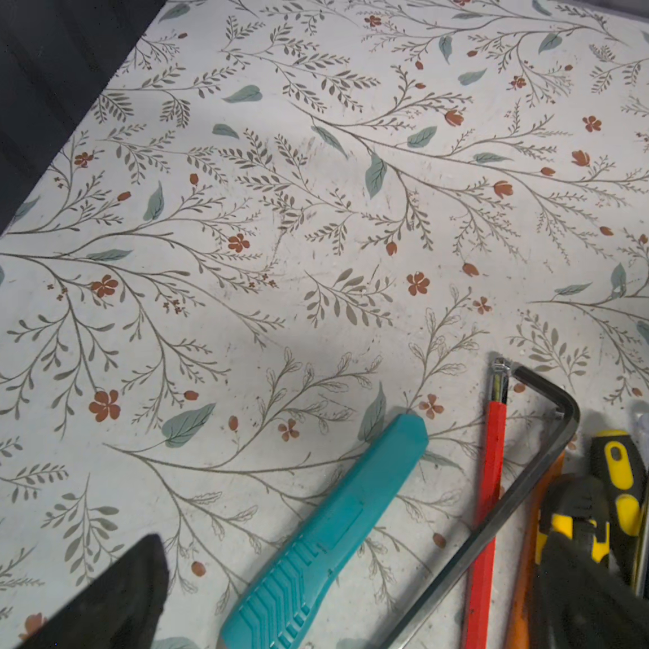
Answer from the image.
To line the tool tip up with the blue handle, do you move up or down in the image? Down
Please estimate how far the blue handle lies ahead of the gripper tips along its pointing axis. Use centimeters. 4.7 cm
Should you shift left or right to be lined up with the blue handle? Left
